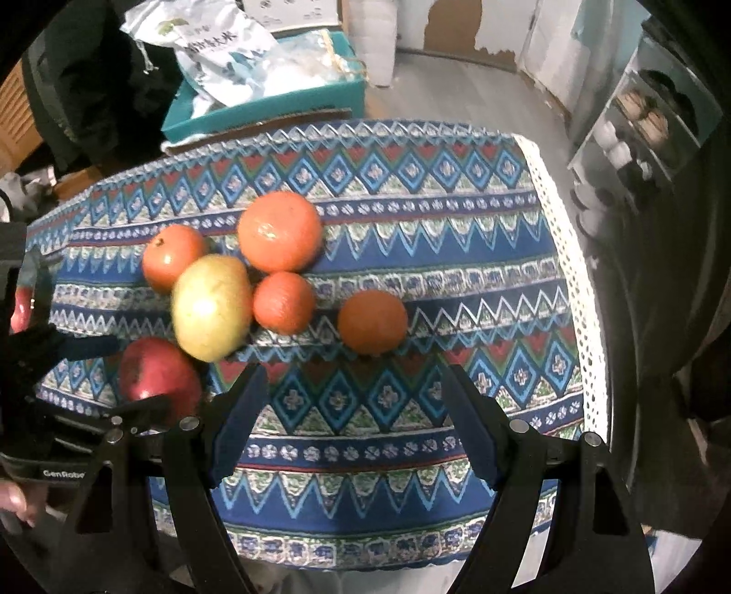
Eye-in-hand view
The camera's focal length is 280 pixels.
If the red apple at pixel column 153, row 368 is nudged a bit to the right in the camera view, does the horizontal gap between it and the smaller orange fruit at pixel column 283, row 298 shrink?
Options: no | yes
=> yes
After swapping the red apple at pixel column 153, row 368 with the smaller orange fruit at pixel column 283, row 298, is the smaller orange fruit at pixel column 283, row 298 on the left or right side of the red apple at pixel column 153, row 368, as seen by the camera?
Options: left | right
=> left
